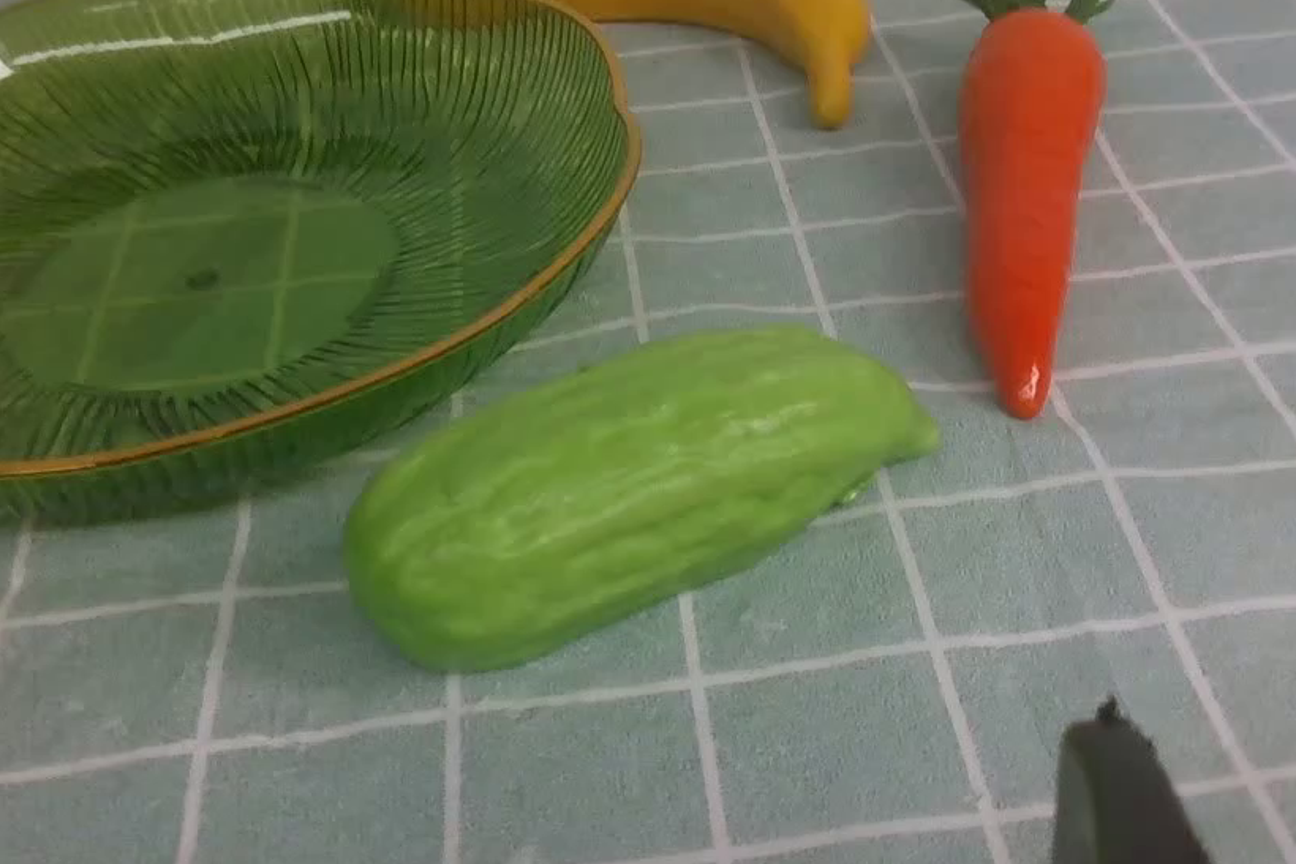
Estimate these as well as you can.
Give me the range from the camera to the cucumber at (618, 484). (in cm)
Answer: Looks like 26.6 centimetres.
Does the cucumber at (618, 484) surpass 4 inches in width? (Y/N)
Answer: N
